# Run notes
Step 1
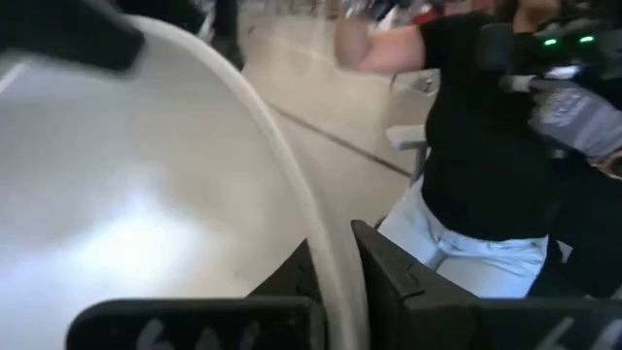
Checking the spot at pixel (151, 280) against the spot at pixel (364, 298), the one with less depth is the spot at pixel (364, 298).
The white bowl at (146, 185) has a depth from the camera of one hundred fifty-two millimetres.
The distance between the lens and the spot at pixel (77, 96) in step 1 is one hundred thirty millimetres.
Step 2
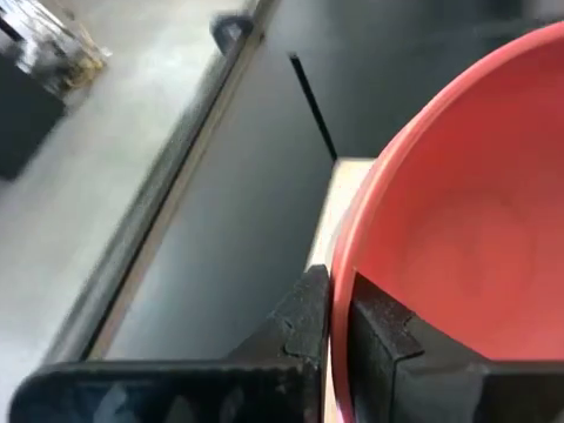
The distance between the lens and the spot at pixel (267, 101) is five hundred thirty-four millimetres.
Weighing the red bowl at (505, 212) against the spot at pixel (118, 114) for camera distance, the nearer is the red bowl at (505, 212).
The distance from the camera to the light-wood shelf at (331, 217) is three hundred fifty-five millimetres.
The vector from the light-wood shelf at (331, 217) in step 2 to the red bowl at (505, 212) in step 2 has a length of two hundred twenty-seven millimetres.
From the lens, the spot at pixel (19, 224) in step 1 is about one hundred forty-two millimetres away.
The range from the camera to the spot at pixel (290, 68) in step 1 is three thousand five hundred twenty-one millimetres.
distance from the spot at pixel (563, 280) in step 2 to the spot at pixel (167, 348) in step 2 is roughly three hundred seventy millimetres
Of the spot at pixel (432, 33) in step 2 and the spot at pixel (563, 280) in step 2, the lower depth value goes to the spot at pixel (563, 280) in step 2.
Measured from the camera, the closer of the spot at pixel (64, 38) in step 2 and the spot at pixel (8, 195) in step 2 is the spot at pixel (8, 195) in step 2.
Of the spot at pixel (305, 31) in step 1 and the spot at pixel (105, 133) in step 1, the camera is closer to the spot at pixel (105, 133) in step 1.
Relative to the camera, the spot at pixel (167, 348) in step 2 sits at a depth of four hundred three millimetres.
